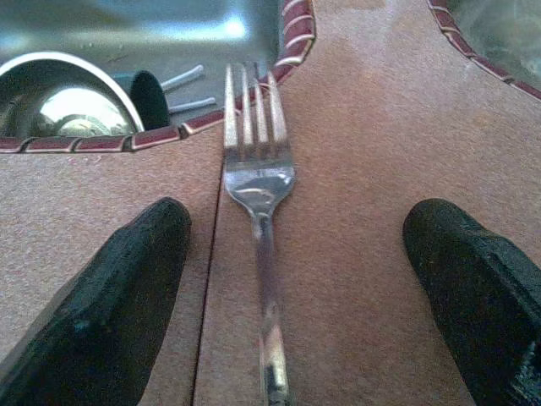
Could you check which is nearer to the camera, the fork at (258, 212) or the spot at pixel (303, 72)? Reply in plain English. The fork at (258, 212).
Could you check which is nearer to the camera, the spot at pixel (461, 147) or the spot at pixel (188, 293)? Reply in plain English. The spot at pixel (188, 293).
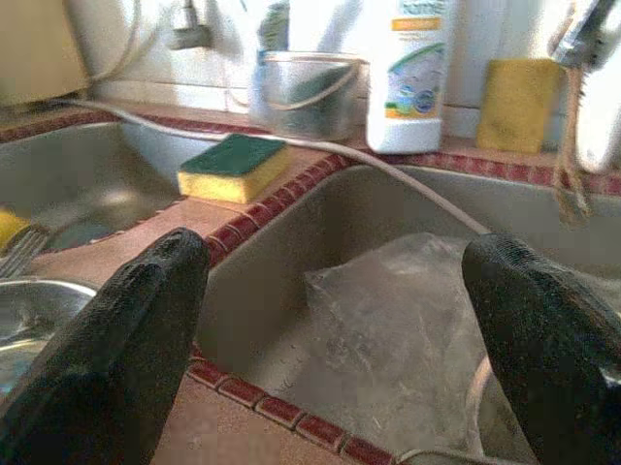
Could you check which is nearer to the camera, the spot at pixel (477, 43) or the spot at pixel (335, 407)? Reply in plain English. The spot at pixel (335, 407).
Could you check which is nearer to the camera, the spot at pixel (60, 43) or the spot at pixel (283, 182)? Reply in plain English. The spot at pixel (283, 182).
